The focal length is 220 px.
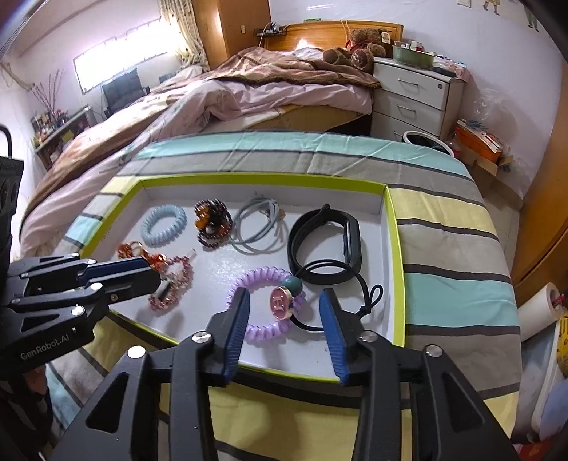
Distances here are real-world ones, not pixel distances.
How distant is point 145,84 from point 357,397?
304.2 centimetres

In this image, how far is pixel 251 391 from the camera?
11.1cm

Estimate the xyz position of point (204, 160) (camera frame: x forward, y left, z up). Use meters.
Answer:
(0.298, 0.114, 0.101)

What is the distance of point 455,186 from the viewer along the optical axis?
211mm

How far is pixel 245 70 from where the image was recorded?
1.415 metres

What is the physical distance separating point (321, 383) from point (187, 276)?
12.8cm

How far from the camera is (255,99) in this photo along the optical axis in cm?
73.5

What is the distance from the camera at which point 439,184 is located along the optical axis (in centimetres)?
21.6

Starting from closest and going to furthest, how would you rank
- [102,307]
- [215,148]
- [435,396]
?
[435,396]
[102,307]
[215,148]

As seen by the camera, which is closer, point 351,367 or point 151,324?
point 351,367

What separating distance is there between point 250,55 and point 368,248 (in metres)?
2.079

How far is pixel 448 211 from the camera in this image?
18.7 centimetres

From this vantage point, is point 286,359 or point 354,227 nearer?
point 286,359

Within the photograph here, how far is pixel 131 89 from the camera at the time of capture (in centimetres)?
166.4

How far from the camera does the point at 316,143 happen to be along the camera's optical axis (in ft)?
0.945

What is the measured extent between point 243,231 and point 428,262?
16.1 cm

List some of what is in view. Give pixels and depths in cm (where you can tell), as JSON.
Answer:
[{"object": "blue coil hair tie", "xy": [165, 223]}, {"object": "amber bead bracelet", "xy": [211, 222]}, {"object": "teal bead", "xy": [292, 285], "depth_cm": 13.3}, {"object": "black fitness band", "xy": [325, 241]}, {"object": "pink beaded hair clip", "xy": [175, 281], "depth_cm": 16.4}, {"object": "grey cord necklace", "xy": [257, 227]}]

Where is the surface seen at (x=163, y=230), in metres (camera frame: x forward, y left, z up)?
(0.196, 0.117, 0.001)
